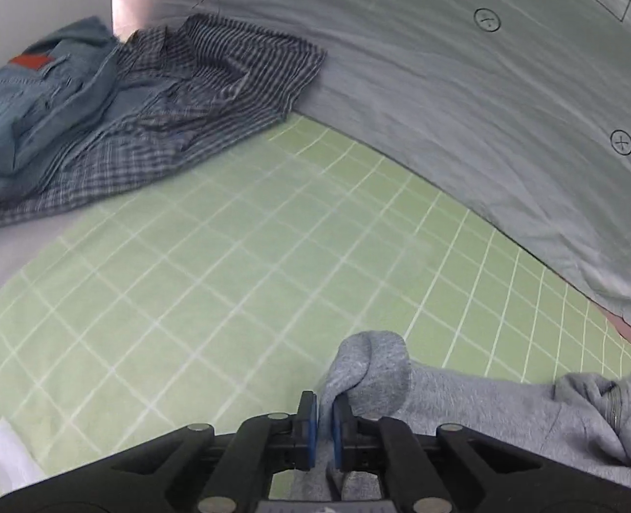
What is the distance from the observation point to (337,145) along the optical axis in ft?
1.380

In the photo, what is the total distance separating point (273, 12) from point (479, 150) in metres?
0.323

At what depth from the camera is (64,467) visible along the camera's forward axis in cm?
16.0

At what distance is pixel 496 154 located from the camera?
0.377 metres

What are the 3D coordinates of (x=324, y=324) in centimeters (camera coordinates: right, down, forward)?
(0.7, 5.0, 26.6)

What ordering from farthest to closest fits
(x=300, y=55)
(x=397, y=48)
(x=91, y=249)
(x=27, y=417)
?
(x=300, y=55), (x=397, y=48), (x=91, y=249), (x=27, y=417)

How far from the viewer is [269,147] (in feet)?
1.293

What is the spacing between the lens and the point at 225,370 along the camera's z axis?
0.748 feet

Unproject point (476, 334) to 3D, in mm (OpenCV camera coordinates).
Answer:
(140, 64, 291)

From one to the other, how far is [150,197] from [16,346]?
17.6cm

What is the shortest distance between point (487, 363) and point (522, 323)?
7.3cm

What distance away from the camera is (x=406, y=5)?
0.335 metres

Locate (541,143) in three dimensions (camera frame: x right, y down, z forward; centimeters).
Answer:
(24.8, -13.7, 34.0)

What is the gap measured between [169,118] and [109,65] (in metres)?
0.164

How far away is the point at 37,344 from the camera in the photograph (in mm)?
205

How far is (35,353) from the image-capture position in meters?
0.201

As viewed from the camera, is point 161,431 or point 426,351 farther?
point 426,351

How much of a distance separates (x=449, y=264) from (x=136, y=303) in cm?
27.8

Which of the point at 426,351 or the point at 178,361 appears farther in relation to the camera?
the point at 426,351

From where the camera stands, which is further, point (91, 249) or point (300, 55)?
point (300, 55)

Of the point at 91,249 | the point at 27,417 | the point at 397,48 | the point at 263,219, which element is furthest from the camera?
the point at 397,48

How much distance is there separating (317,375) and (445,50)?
36.6 cm

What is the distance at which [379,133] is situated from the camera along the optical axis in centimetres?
42.6
